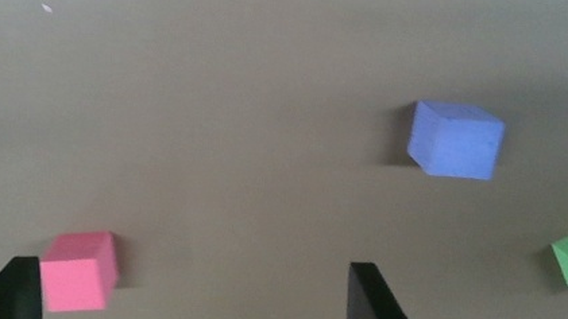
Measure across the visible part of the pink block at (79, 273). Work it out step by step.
True span ~ 7.8 cm
Opposite edges: (76, 235), (82, 310)
Apparent span = sqrt((82 - 76)**2 + (310 - 235)**2) = 75 px
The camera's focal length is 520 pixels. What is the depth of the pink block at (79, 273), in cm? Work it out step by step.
Distance = focal length * true span / apparent span = 520 * 7.8 / 75 = 54.1 cm
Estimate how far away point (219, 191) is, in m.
0.57
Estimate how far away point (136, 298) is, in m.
0.61
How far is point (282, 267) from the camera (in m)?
0.59
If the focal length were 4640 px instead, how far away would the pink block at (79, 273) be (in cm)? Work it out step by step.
Distance = focal length * true span / apparent span = 4640 * 7.8 / 75 = 482.6 cm
